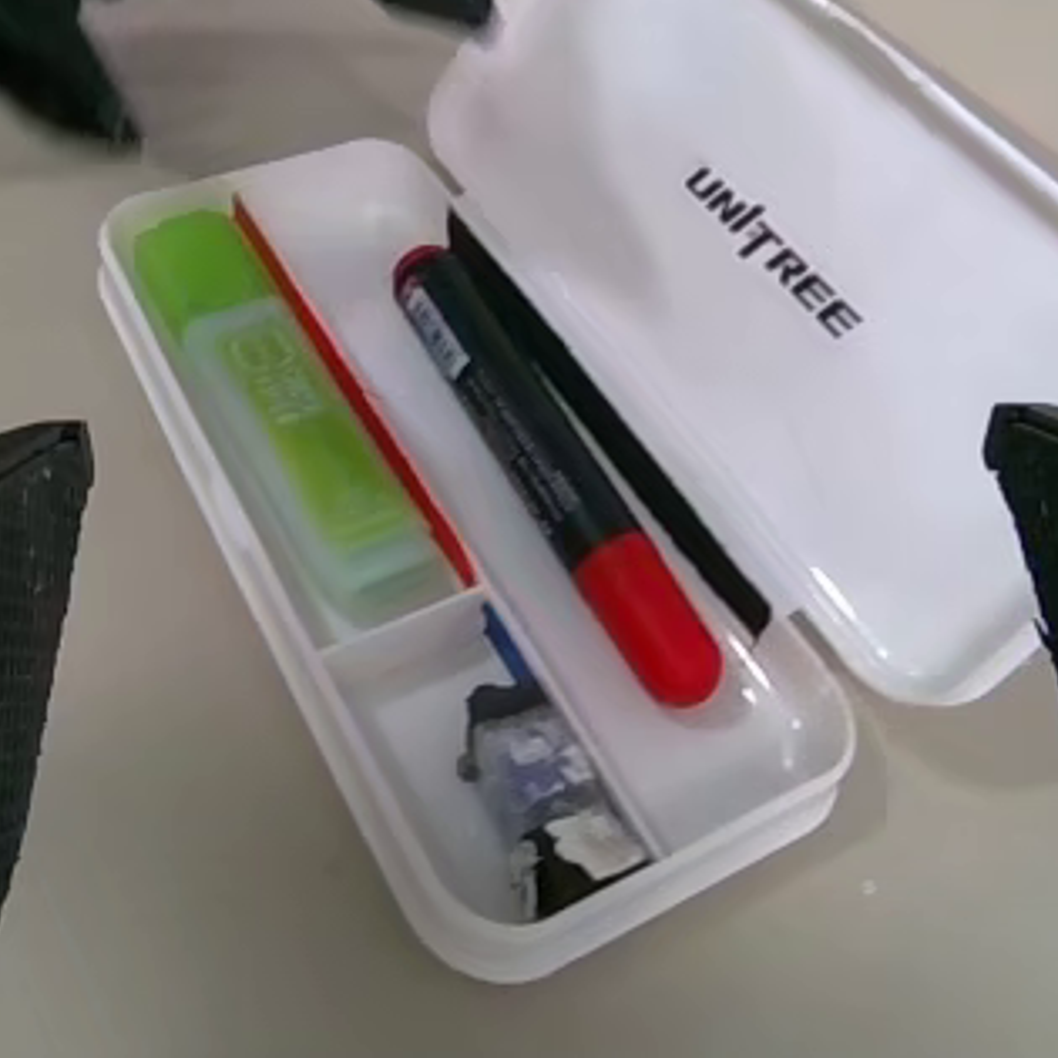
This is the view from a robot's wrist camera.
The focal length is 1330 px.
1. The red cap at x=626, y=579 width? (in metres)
Around 0.016 metres.
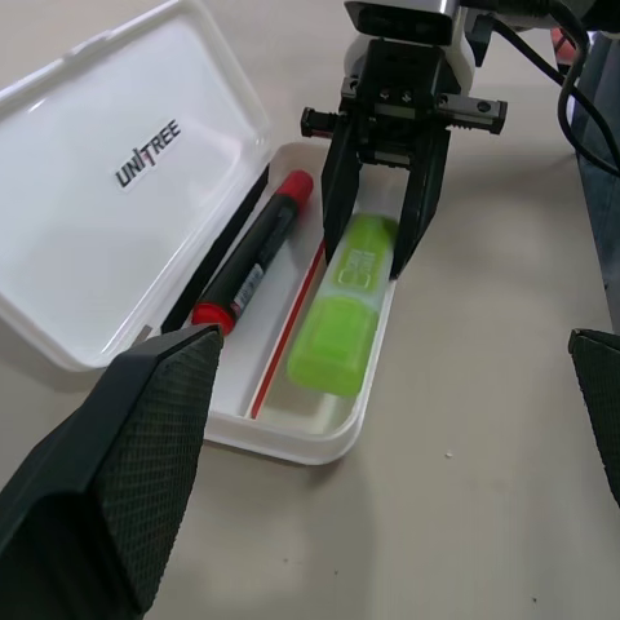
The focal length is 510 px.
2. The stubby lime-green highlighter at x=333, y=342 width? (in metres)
Around 0.027 metres.
